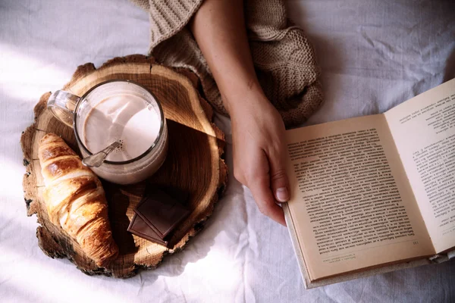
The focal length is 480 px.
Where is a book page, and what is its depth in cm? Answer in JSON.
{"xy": [351, 197], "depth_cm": 58.8}
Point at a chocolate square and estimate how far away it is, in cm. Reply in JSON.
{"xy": [161, 211], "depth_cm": 56.1}
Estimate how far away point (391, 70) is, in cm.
68.4
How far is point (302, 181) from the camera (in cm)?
58.7
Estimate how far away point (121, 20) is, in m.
0.684
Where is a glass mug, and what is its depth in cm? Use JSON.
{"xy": [114, 126], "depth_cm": 55.3}
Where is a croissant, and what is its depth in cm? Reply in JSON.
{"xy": [76, 200], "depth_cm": 55.1}
